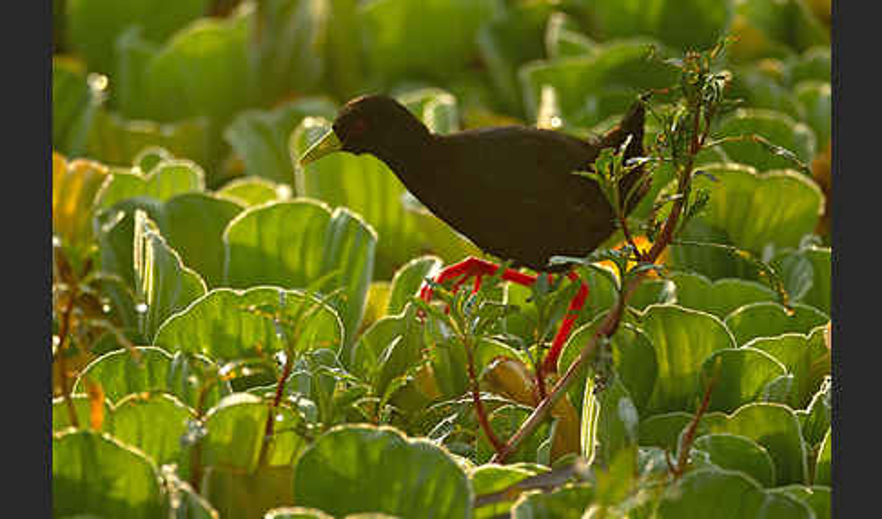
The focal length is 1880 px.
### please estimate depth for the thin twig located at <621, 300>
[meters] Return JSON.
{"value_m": 0.930}

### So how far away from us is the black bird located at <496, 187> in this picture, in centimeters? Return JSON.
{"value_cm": 106.6}

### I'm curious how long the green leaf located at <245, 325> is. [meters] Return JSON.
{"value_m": 0.104}

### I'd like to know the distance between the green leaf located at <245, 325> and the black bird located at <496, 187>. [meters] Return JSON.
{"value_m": 0.162}

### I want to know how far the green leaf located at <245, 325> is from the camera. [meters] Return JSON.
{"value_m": 1.065}

